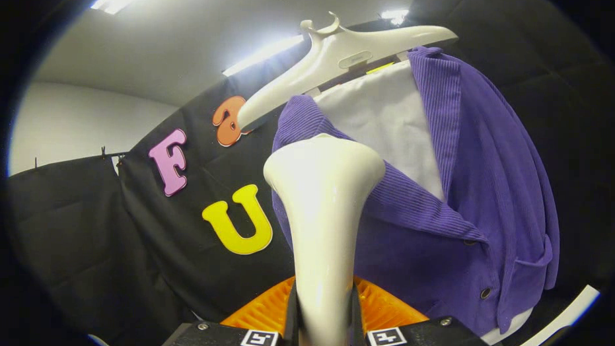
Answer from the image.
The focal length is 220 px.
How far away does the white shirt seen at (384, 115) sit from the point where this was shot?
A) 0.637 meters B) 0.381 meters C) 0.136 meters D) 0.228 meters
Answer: D
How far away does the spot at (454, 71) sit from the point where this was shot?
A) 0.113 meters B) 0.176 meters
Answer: B
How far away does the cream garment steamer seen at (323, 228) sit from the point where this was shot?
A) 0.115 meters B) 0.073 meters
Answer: A
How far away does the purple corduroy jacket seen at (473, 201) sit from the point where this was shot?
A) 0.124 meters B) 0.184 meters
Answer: B
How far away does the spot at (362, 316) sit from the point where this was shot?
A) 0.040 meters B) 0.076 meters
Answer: B
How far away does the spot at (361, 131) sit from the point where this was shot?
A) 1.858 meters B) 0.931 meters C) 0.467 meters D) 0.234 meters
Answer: D
